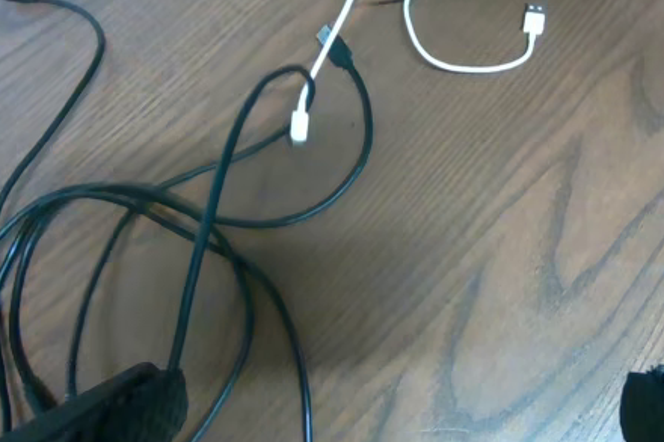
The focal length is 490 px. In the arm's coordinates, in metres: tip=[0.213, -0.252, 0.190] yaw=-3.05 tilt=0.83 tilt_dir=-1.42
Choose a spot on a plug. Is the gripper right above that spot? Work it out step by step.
Plug: at (534, 17)
Going straight down, the gripper lands at: (423, 407)
Offset right in the picture ~ 0.084 m
Offset up in the picture ~ 0.272 m
Picture right, in the arm's axes = (cos(yaw), sin(yaw)) = (cos(-3.05), sin(-3.05)) = (-0.996, -0.091)
Picture up, in the arm's axes = (-sin(yaw), cos(yaw)) = (0.091, -0.996)
Move = offset right * picture right + offset up * picture up = 0.084 * (-0.996, -0.091) + 0.272 * (0.091, -0.996) = (-0.059, -0.279) m
New position = tip + move = (0.213, -0.252) + (-0.059, -0.279) = (0.154, -0.531) m
Distance to move = sqrt((-0.059)**2 + (-0.279)**2) = 0.285 m
Lined up (within 0.02 m)? 0.285 >= 0.02, so no
